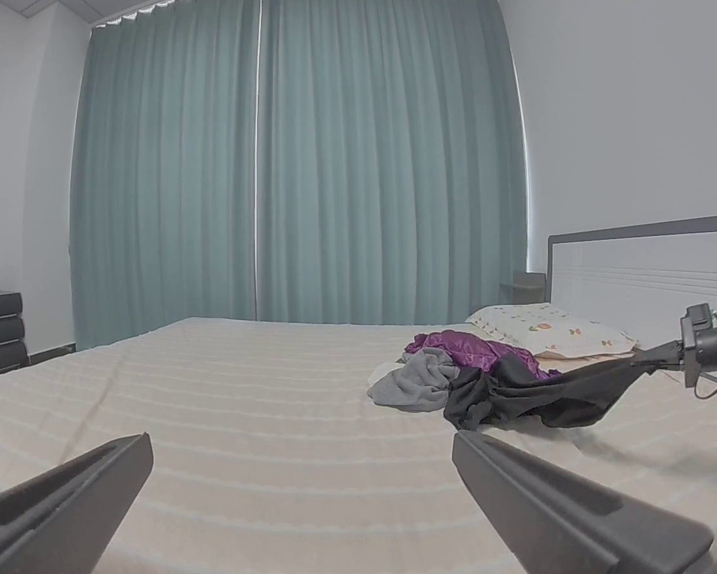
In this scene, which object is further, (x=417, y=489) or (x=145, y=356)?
(x=145, y=356)

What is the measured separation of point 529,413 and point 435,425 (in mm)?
194

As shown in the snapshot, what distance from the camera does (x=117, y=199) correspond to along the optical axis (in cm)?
196.6

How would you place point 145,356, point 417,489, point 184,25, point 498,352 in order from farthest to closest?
point 184,25 > point 145,356 > point 498,352 > point 417,489

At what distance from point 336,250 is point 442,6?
1849 mm

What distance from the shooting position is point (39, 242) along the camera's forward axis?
169.2 centimetres

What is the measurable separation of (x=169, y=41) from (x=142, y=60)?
0.265m

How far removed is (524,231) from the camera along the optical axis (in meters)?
1.964

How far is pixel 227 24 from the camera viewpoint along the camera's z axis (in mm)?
1854

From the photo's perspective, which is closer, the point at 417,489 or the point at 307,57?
the point at 417,489

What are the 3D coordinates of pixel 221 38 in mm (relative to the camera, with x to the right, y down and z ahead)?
(-917, -1784, 1864)

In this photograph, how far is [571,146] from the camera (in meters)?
1.407

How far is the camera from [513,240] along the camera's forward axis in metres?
1.993

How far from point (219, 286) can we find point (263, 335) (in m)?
0.814

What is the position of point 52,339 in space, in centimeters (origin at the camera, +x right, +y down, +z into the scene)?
(-228.1, 42.1, 183.2)

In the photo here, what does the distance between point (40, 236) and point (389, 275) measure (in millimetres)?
2497

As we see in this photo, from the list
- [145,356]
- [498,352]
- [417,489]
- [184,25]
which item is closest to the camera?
[417,489]

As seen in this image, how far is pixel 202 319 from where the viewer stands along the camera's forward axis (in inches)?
65.39

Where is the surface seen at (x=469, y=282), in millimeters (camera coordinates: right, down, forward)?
(683, -24, 2025)

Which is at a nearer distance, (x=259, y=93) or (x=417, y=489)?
(x=417, y=489)

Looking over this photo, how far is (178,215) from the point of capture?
1.971m

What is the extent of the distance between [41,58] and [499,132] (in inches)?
130.35

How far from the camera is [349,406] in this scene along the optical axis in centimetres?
71.9
